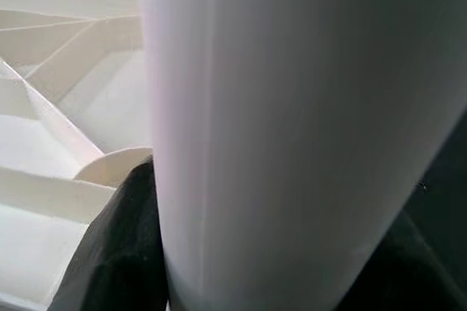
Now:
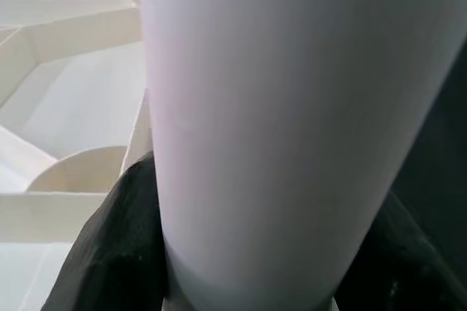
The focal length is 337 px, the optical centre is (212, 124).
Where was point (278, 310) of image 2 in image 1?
out of view
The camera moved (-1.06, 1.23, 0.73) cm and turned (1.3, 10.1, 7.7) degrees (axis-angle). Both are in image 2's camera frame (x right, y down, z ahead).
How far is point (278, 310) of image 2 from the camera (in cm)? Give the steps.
In image 1: out of view, so can't triangulate
Depth ≈ 5.8 cm
